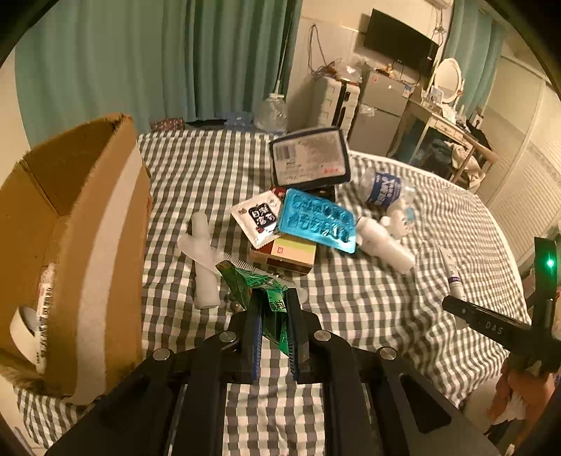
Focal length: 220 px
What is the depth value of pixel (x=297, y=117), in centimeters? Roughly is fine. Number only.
167

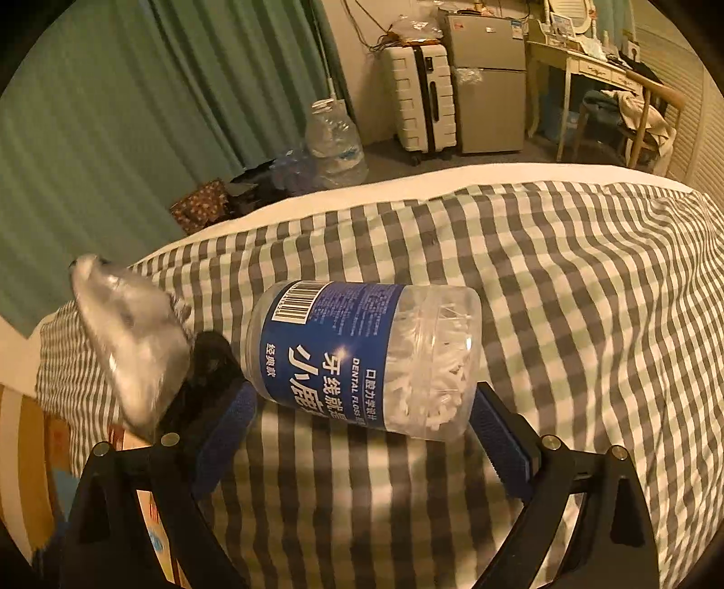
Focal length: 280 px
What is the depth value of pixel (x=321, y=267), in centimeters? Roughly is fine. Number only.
16

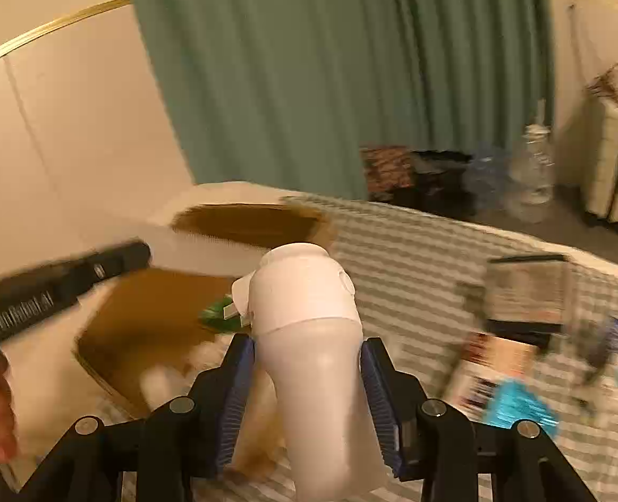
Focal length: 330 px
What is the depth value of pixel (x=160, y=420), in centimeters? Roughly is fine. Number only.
7

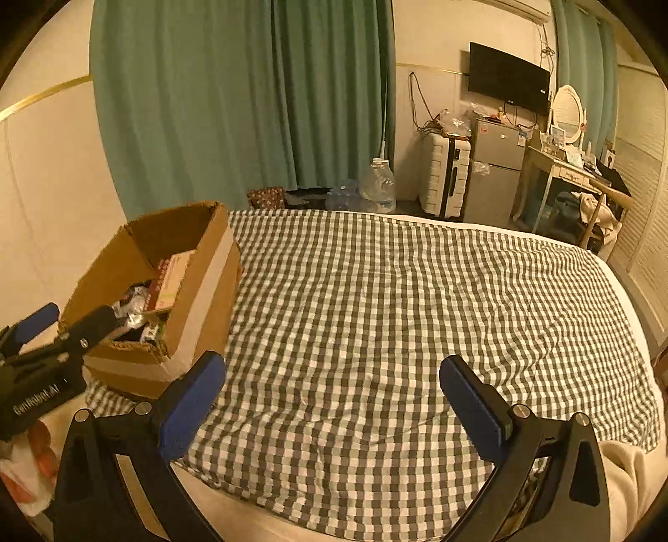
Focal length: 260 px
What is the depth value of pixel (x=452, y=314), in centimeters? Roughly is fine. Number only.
34

